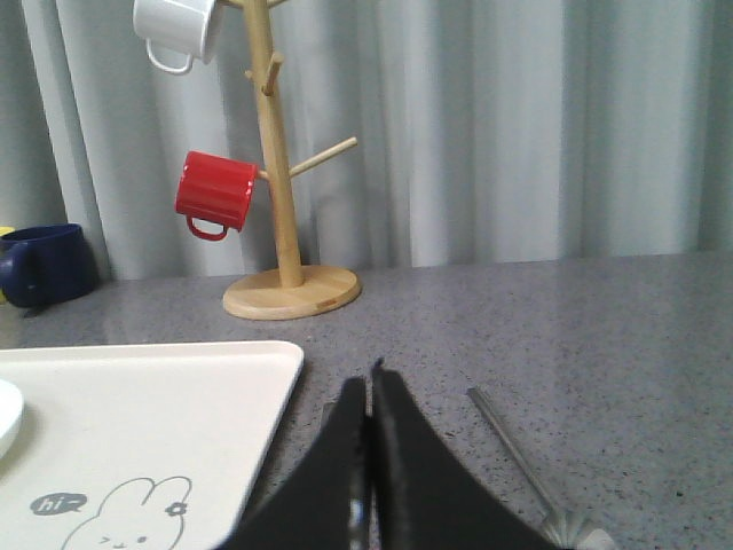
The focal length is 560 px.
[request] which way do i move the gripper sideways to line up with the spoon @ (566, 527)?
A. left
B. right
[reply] B
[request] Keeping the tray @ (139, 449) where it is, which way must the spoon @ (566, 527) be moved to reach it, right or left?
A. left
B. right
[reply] A
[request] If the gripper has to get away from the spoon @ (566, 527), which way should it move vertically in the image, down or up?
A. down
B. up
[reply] B
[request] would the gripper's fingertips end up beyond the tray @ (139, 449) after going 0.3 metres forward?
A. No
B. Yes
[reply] B
